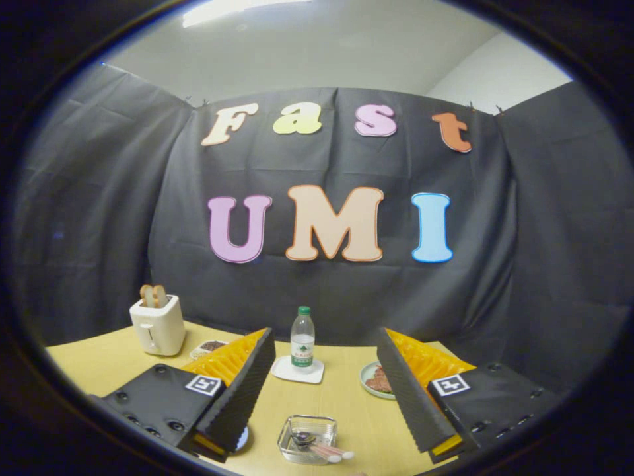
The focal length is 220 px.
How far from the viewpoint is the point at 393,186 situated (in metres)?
0.771

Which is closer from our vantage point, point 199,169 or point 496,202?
point 496,202

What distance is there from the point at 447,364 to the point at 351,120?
1013mm

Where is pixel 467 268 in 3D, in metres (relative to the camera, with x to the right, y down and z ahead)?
(0.584, 0.132, 0.686)

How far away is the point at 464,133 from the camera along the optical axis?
2.519 ft

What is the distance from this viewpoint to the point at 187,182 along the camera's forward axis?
0.871 meters

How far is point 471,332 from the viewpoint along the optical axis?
2.121 ft

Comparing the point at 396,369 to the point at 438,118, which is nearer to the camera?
the point at 396,369

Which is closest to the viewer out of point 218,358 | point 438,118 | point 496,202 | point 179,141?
point 218,358

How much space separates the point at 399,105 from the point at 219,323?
141.5 cm

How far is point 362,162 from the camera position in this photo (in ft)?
2.613

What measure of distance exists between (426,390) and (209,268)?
2.953 ft

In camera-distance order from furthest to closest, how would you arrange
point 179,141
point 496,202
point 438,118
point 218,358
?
1. point 179,141
2. point 438,118
3. point 496,202
4. point 218,358

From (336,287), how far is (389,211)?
37.2 centimetres

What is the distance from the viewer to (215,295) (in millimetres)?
795

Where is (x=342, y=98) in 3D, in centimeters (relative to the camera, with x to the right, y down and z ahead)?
(10.7, -78.8, 84.9)

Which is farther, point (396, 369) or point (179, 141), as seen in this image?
point (179, 141)

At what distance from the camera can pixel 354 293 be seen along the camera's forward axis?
2.417ft

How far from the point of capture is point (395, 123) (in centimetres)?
80.8

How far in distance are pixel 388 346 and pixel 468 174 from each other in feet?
3.175

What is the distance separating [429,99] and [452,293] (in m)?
1.119

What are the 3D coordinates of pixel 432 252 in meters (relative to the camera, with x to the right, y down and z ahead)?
(0.431, 0.058, 0.724)

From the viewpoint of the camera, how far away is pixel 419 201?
0.752 metres
